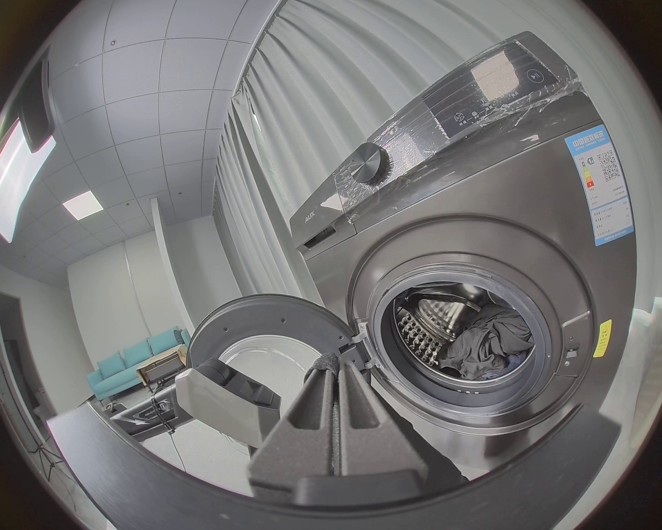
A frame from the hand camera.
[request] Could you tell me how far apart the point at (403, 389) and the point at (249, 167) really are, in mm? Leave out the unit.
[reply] 1935
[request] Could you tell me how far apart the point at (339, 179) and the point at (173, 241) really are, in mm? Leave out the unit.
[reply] 4612
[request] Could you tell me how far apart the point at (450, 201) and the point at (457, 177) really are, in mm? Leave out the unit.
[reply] 28
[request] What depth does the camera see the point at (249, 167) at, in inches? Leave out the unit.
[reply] 59.2
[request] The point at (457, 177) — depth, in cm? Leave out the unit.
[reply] 16.3
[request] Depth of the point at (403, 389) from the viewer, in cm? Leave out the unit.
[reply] 36.1
